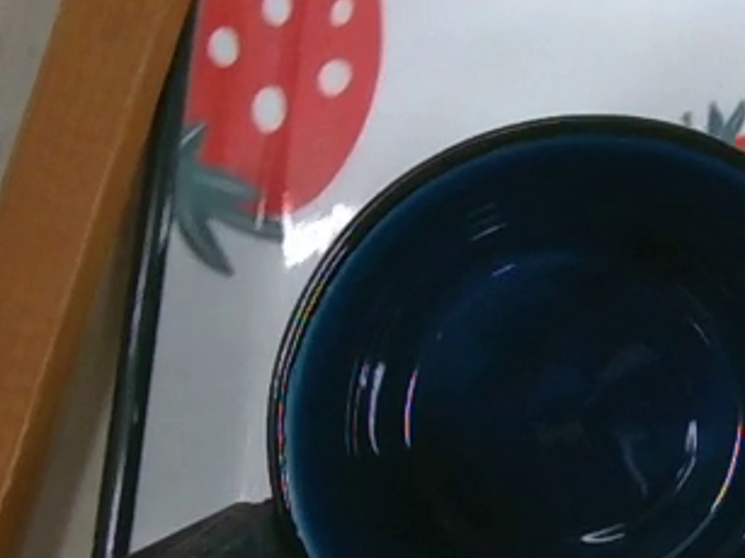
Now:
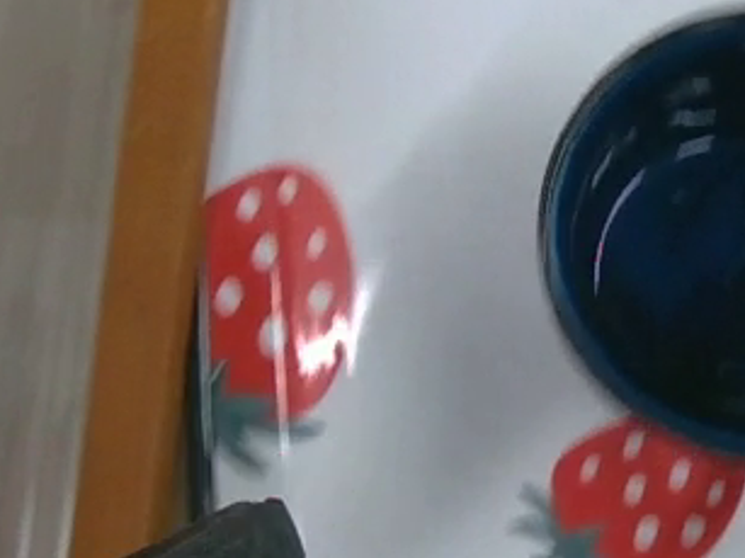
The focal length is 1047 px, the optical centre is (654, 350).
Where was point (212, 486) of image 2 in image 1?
[159, 272]
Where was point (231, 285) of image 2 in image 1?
[230, 33]
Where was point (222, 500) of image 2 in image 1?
[168, 293]
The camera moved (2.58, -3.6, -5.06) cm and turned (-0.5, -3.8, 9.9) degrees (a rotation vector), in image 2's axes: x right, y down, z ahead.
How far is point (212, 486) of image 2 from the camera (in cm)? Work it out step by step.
In image 1: (159, 272)
Lens distortion: small
Corrected for the turn = (159, 272) rotated by (0.5, 3.8, -9.9) degrees = (234, 343)
Parallax in y = 343 - 486 = -143 px
Pixels from centre = 343 - 350 = -7 px
Depth = (focal length × move down - pixels from centre × move ahead) / parallax = (1047 × (-3.6) - (-7) × (-5.06)) / (-143) = (-3769.2 - 35.42) / (-143) = -3804.62 / (-143) = 26.6 cm
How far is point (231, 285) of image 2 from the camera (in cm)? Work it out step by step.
In image 1: (230, 33)
Lens distortion: small
Corrected for the turn = (230, 33) rotated by (0.5, 3.8, -9.9) degrees = (260, 101)
Parallax in y = 101 - 285 = -184 px
Pixels from centre = 101 - 350 = -249 px
Depth = (focal length × move down - pixels from centre × move ahead) / parallax = (1047 × (-3.6) - (-249) × (-5.06)) / (-184) = (-3769.2 - 1259.94) / (-184) = -5029.14 / (-184) = 27.3 cm
